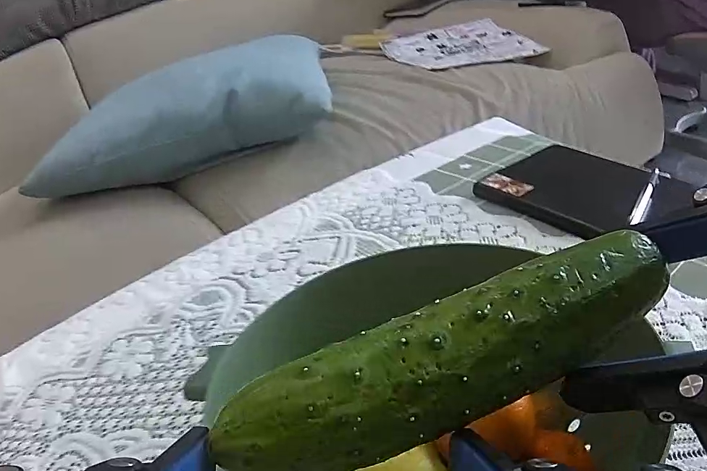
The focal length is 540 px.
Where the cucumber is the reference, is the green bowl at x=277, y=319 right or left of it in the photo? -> left
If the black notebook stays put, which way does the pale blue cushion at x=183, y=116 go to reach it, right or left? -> right
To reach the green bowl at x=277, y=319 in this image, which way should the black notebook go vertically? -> down
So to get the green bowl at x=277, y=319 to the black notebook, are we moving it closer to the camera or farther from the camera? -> farther
